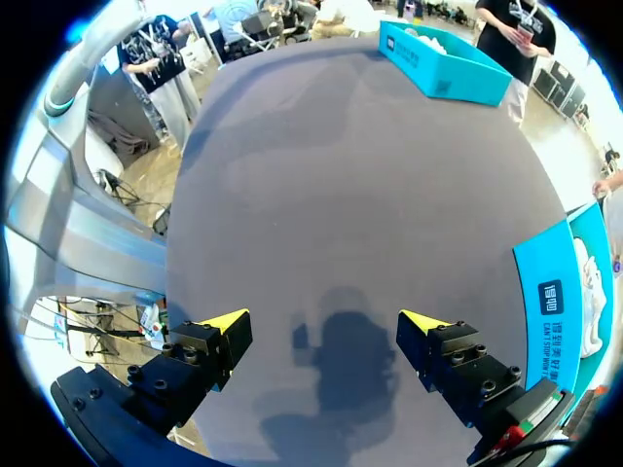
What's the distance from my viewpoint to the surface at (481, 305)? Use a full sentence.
From where the picture was taken, the surface at (481, 305) is about 23.7 cm away.
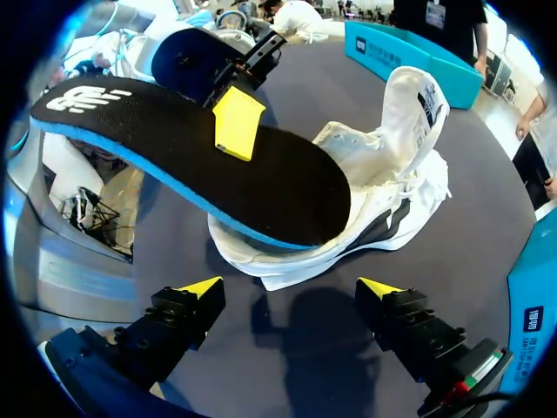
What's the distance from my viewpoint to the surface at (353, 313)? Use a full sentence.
From where the picture was taken, the surface at (353, 313) is about 17.4 cm away.
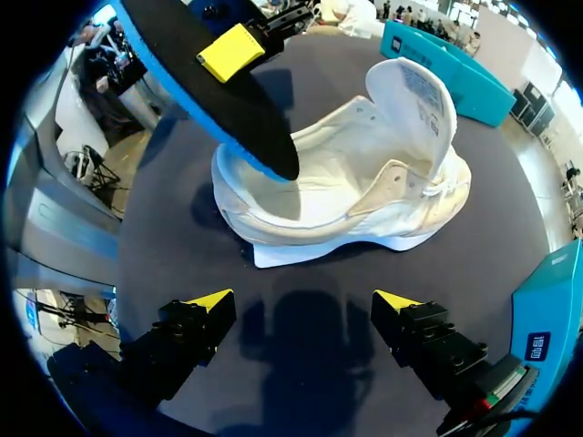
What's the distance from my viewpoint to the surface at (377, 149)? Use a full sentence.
From where the picture was taken, the surface at (377, 149) is about 15.4 cm away.
